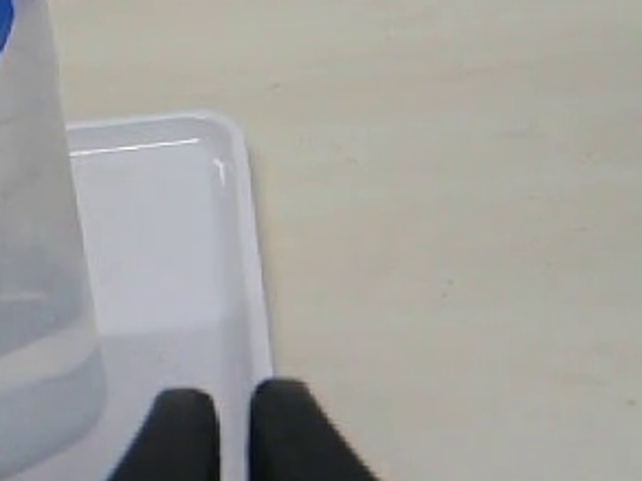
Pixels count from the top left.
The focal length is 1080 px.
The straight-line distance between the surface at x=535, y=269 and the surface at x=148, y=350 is 15.9 cm.
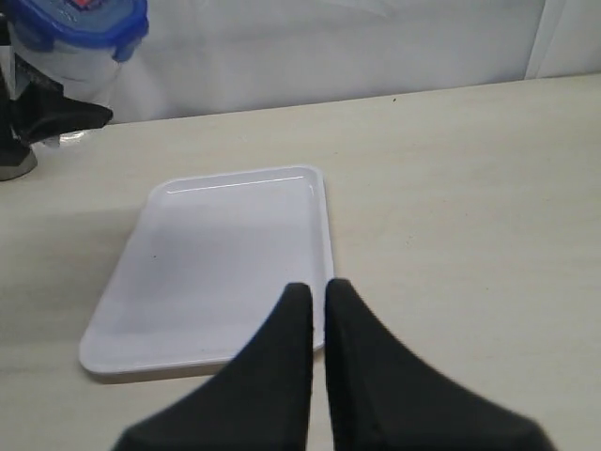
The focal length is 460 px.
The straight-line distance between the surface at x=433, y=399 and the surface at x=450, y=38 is 70.3 cm.
